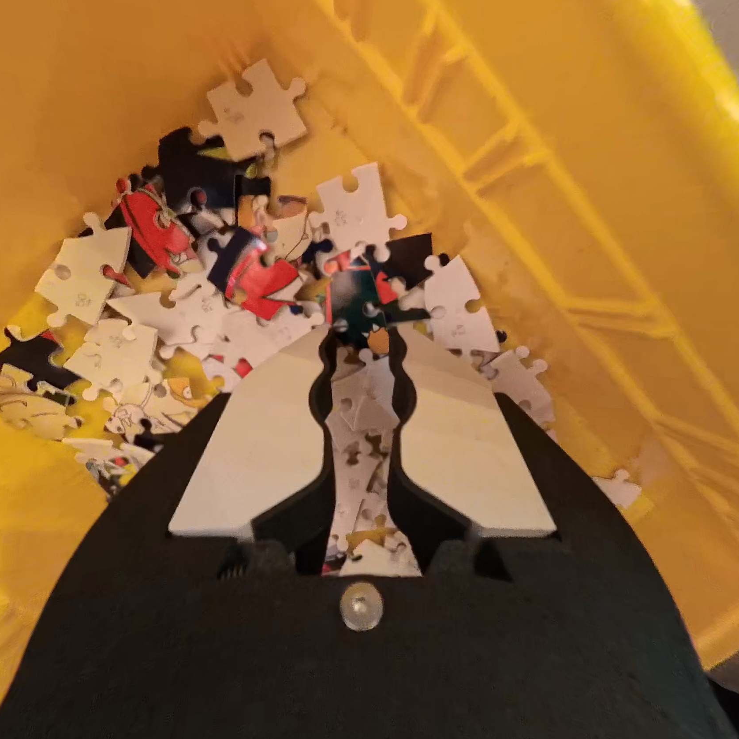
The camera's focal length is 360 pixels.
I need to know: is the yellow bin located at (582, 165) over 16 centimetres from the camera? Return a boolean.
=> False
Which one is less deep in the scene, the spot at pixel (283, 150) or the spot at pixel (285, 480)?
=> The spot at pixel (285, 480).
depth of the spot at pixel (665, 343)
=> ~8.1 centimetres.
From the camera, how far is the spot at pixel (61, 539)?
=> ~13.5 centimetres.
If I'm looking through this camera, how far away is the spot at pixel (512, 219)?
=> ~9.1 centimetres.
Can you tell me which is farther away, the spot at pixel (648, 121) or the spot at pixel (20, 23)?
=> The spot at pixel (20, 23).
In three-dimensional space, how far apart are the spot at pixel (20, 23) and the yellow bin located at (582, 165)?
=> ~12.0 centimetres.
